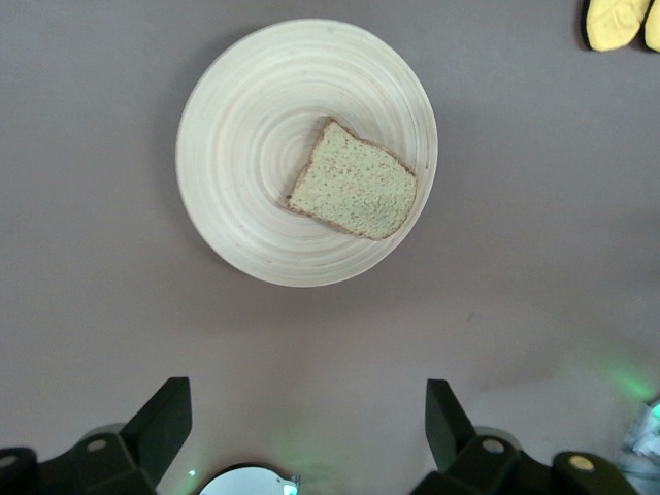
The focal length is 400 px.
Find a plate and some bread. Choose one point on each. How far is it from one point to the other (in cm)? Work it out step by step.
Plate: pixel (249, 206), depth ≈ 47.4 cm
Bread: pixel (354, 191), depth ≈ 48.4 cm
Gap in the image plane ≈ 12.7 cm
Depth gap = 48.4 - 47.4 = 1.0 cm
Straight-line distance = √(gap in the image plane² + depth gap²) = √(12.7² + 1.0²) = 12.7 cm
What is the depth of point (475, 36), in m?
0.489
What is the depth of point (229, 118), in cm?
42.4
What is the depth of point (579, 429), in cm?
93.0
